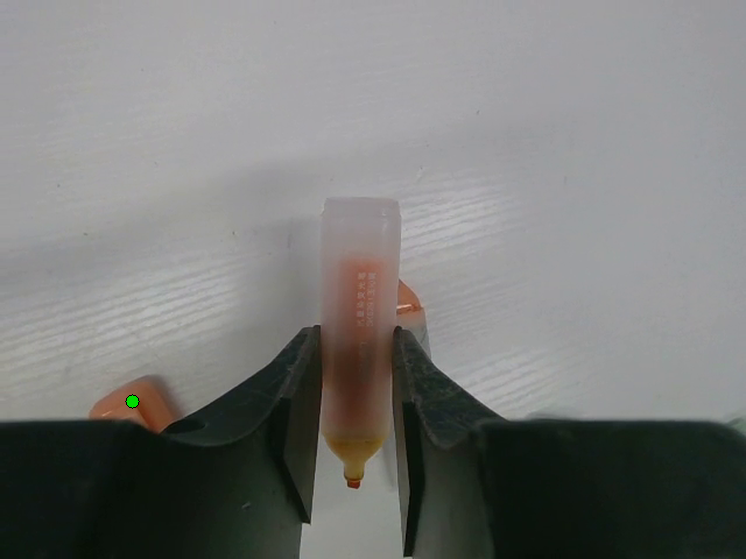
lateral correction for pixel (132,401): left
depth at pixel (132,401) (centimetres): 16
